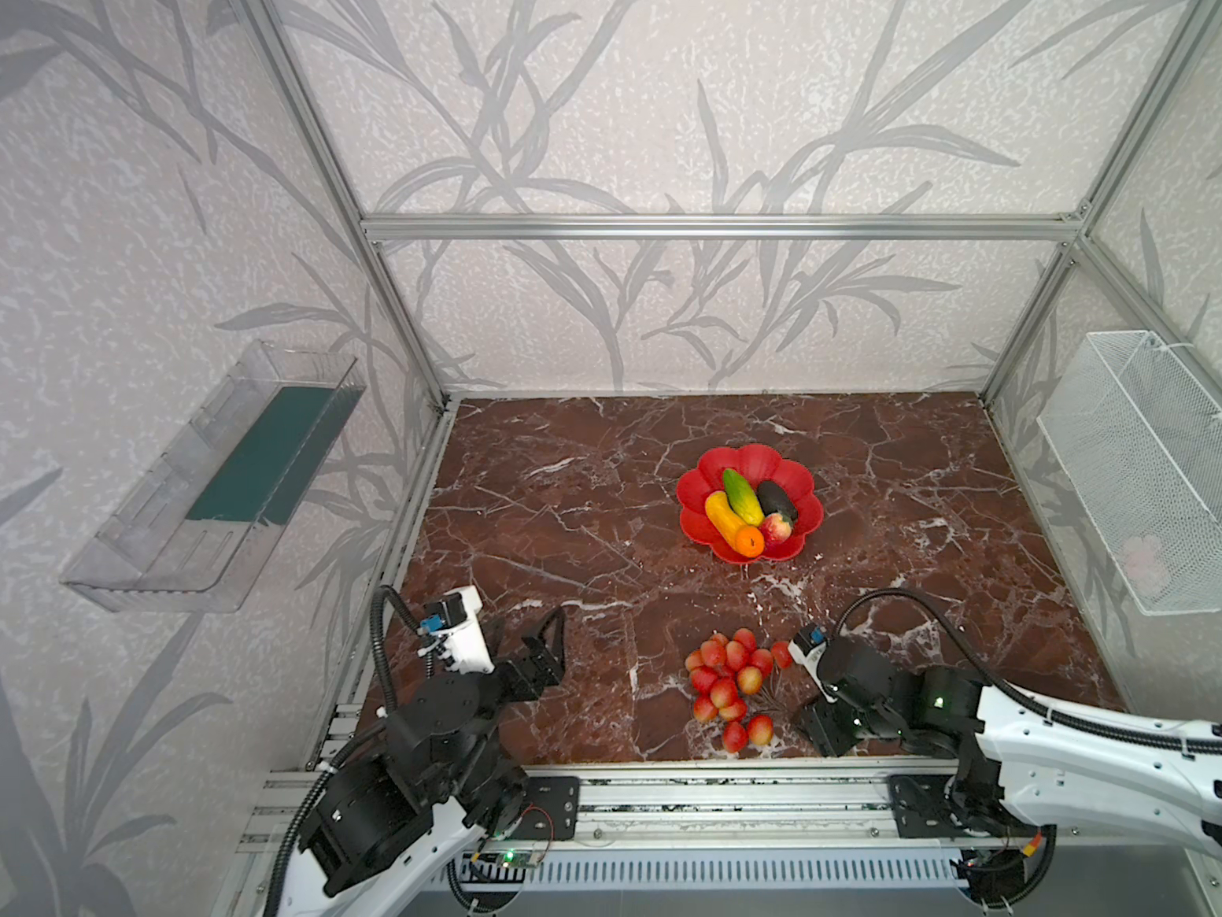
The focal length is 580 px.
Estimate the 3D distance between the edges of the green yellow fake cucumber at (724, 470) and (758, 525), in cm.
11.7
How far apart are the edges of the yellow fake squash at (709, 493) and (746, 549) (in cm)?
13.2
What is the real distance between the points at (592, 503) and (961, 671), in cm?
67.2
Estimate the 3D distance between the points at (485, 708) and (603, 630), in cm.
33.5
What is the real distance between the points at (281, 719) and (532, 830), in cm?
40.0
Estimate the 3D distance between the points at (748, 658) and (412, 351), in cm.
84.7
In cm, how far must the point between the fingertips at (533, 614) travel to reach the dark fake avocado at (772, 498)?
47.2
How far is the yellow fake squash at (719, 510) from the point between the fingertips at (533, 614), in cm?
39.6
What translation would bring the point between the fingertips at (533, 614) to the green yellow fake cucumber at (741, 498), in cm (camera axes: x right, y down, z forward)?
28.4, -11.4, 31.0
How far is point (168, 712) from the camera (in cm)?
63.9
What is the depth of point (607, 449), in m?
1.150
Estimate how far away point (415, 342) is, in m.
1.126
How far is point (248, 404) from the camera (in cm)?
74.9
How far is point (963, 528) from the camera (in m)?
1.037
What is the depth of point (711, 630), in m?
0.911
